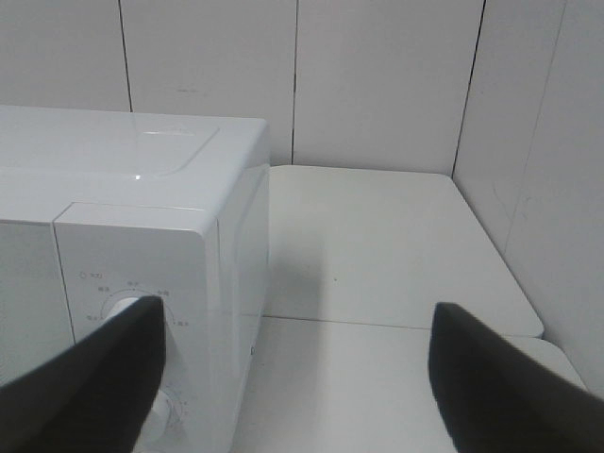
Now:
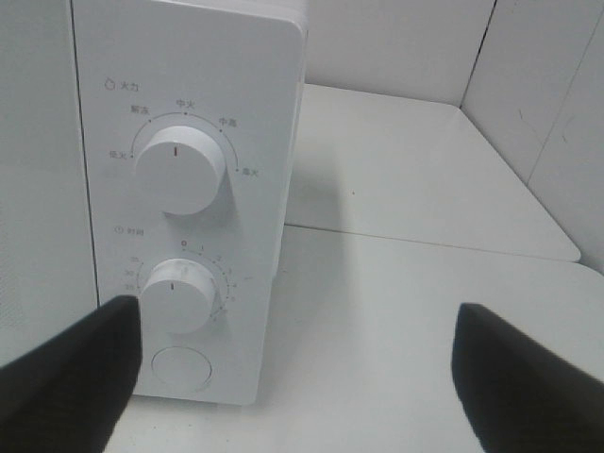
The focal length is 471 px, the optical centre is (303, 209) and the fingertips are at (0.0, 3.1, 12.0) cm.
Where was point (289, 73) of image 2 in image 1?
[198, 260]
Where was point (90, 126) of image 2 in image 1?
[72, 301]
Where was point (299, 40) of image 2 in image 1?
[202, 239]
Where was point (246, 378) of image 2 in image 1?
out of view
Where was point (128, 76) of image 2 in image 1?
[94, 270]
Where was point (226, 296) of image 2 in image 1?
[180, 411]
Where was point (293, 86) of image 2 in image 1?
[203, 267]
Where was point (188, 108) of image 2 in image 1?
[135, 286]
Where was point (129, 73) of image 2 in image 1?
[95, 268]
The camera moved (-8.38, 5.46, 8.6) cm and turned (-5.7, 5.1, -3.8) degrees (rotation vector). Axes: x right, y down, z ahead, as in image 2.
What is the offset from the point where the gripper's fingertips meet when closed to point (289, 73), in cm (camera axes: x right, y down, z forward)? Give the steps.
In image 1: (198, 260)
Lens distortion: small
With the camera's turn undone = (198, 260) rotated by (5.7, -5.1, 3.8) degrees = (152, 205)
Parallax in x = 152 − 289 = -137 px
Pixels from centre = 152 − 303 = -151 px
Depth = (focal length × move right − pixels from centre × move ahead) / parallax = (471 × (-8.38) − (-151) × 8.6) / (-137) = (-3946.98 − (-1298.6)) / (-137) = -2648.38 / (-137) = 19.3 cm
Right of the camera = (x − centre x) × depth / focal length = (289 − 303) × 19.3 / 471 = -0.6 cm
Down from the camera = (y − centre y) × depth / focal length = (73 − 209) × 19.3 / 471 = -5.6 cm
Offset = (right, down, depth) − fingertips = (-0.6, -5.6, 19.3) − (0.0, 3.1, 12.0) = (-0.6, -8.7, 7.3) cm
Between the fingers? no
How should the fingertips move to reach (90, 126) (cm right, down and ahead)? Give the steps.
In image 1: (72, 301)
Lens distortion: small
With the camera's turn undone = (72, 301) rotated by (5.7, -5.1, 3.8) degrees = (17, 239)
Parallax in y = 239 − 126 = 113 px
Pixels from centre = 239 − 209 = 30 px
Depth = (focal length × move down − pixels from centre × move ahead) / parallax = (471 × 5.46 − 30 × 8.6) / 113 = (2571.66 − 258) / 113 = 2313.66 / 113 = 20.5 cm
Right of the camera = (x − centre x) × depth / focal length = (90 − 303) × 20.5 / 471 = -9.3 cm
Down from the camera = (y − centre y) × depth / focal length = (126 − 209) × 20.5 / 471 = -3.6 cm
Offset = (right, down, depth) − fingertips = (-9.3, -3.6, 20.5) − (0.0, 3.1, 12.0) = (-9.3, -6.7, 8.5) cm
Between the fingers? no
